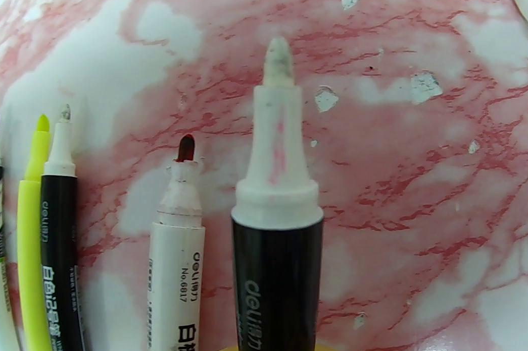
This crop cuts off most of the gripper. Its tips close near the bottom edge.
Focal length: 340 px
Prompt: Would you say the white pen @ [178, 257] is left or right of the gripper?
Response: left

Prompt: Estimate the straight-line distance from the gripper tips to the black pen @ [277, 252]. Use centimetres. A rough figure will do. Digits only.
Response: 6

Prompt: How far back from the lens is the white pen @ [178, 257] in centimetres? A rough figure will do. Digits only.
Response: 9

